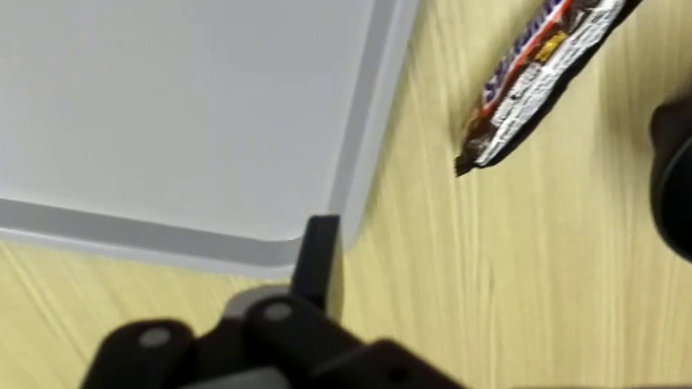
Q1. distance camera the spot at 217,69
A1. Around 0.371m

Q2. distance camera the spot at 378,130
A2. Around 0.372m

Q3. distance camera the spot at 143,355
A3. Around 0.105m

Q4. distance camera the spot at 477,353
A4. Around 0.516m

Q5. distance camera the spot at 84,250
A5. Around 0.441m

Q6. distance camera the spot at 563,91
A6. Around 0.370m

